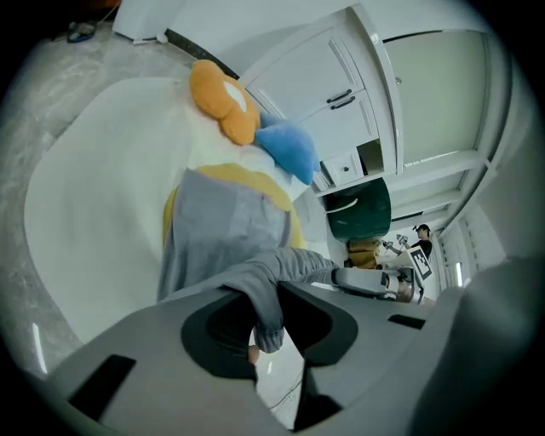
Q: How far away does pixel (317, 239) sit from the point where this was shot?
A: 52.7 cm
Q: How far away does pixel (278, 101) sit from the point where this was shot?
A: 45.8 cm
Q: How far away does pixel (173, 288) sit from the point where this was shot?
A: 13.2 cm
